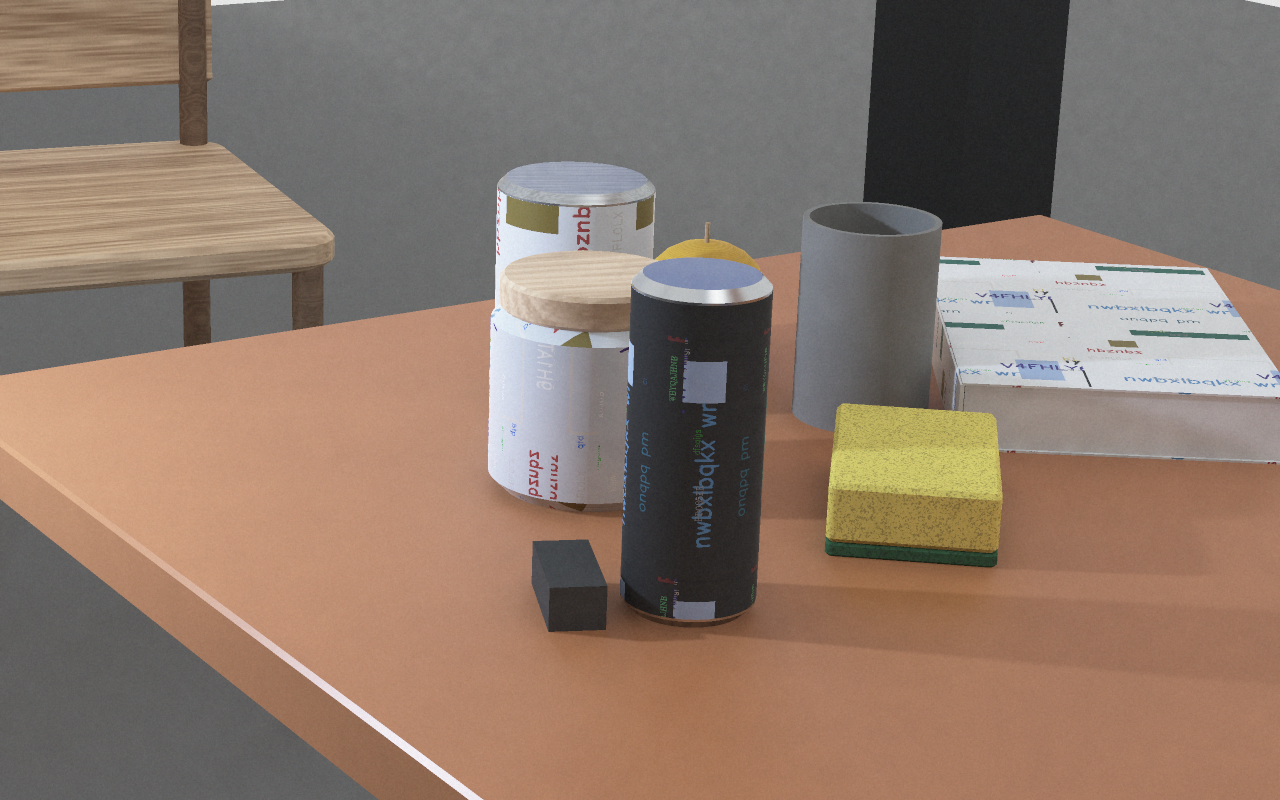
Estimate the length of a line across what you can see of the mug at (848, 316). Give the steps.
True size ≈ 6.4 cm
Edges: (797, 313), (934, 321)
Apparent size = √((934 − 797)² + (321 − 313)²) = 137 px
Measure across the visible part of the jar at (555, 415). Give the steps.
True size ≈ 11.5 cm
Edges: (543, 506), (579, 251)
Apparent size = √((579 − 543)² + (506 − 251)²) = 258 px
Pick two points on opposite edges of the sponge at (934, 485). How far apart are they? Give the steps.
True size ≈ 7.0 cm
Edges: (830, 478), (1001, 491)
Apparent size = √((1001 − 830)² + (491 − 478)²) = 171 px
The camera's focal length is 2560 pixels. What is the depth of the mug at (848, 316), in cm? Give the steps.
Depth = focal length × true size ÷ apparent size = 2560 × 6.4 ÷ 137 = 119.6 cm
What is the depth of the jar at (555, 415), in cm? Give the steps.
Depth = focal length × true size ÷ apparent size = 2560 × 11.5 ÷ 258 = 114.1 cm
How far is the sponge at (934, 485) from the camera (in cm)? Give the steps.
Depth = focal length × true size ÷ apparent size = 2560 × 7.0 ÷ 171 = 104.8 cm
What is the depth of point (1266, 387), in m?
1.183
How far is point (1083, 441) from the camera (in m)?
1.182
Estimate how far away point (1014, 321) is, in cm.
127.2
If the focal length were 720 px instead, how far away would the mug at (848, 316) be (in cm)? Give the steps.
Depth = focal length × true size ÷ apparent size = 720 × 6.4 ÷ 137 = 33.6 cm
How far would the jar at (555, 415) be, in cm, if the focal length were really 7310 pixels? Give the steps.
Depth = focal length × true size ÷ apparent size = 7310 × 11.5 ÷ 258 = 325.8 cm
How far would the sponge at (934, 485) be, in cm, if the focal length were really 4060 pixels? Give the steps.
Depth = focal length × true size ÷ apparent size = 4060 × 7.0 ÷ 171 = 166.2 cm
